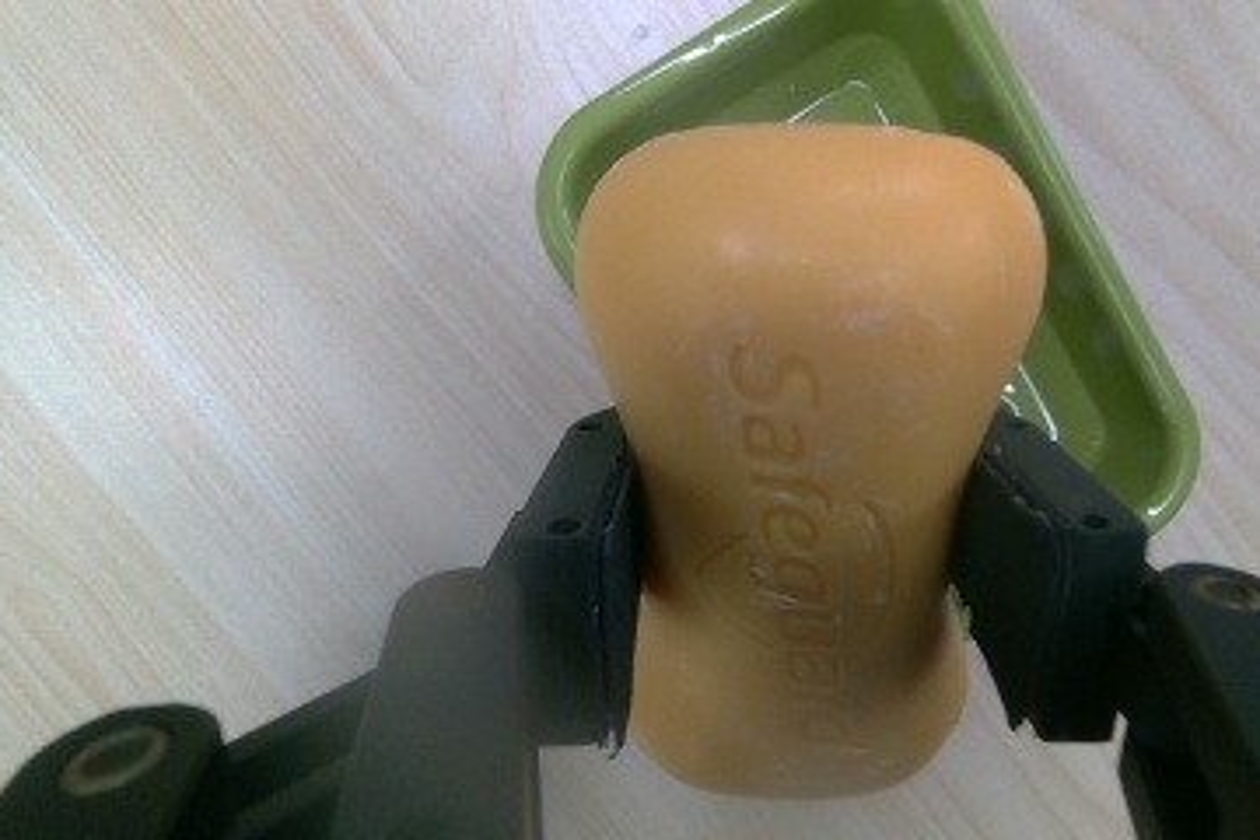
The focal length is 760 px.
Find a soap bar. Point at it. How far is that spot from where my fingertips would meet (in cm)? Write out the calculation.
Where the fingertips would meet: pixel (790, 463), depth ~ 11.2 cm
Soap bar: pixel (810, 257), depth ~ 7.0 cm
Ahead = object depth - fingertip depth = 7.0 - 11.2 = -4.2 cm
Right of the fingertips ~ -0.1 cm
Down from the fingertips ~ -2.1 cm
Distance = sqrt(ahead**2 + right**2 + down**2) = sqrt((-4.2)**2 + (-0.1)**2 + (-2.1)**2) = 4.7 cm
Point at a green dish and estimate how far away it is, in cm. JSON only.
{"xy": [897, 61], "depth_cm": 16.0}
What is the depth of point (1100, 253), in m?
0.14
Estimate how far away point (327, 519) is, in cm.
18.7
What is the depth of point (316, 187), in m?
0.18
